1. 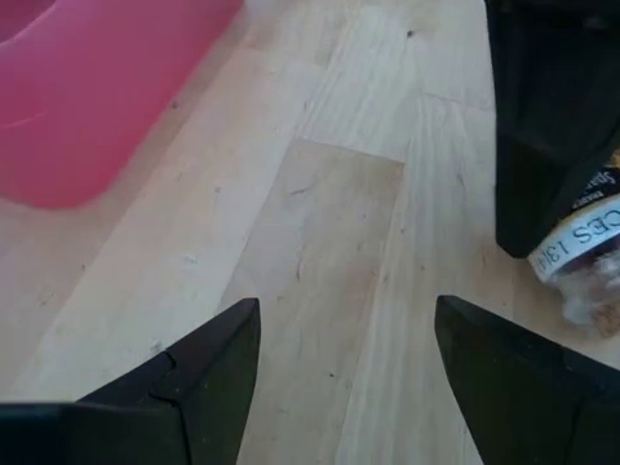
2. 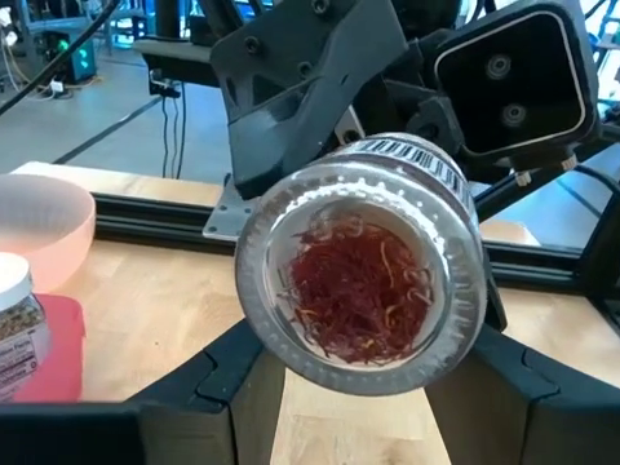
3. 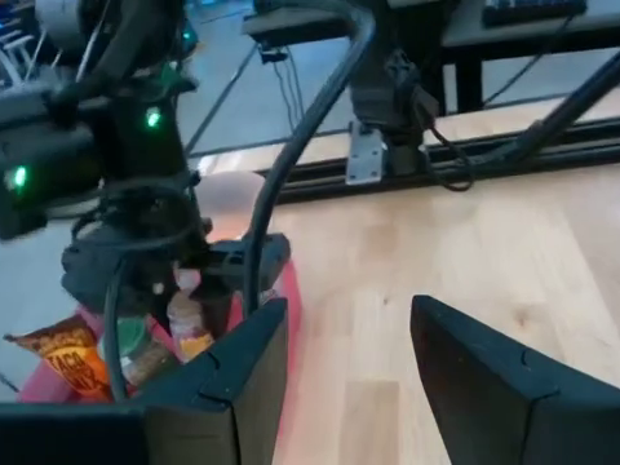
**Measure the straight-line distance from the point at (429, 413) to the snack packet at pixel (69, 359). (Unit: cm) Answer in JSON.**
{"estimate_cm": 32.9}

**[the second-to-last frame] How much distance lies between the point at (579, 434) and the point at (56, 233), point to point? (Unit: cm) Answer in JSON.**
{"estimate_cm": 46.3}

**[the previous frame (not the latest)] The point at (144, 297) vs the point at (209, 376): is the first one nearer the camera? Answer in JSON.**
{"estimate": false}

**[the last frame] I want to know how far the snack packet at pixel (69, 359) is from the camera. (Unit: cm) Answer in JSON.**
{"estimate_cm": 38.5}

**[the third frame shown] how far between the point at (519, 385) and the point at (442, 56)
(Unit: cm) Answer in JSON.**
{"estimate_cm": 82.0}

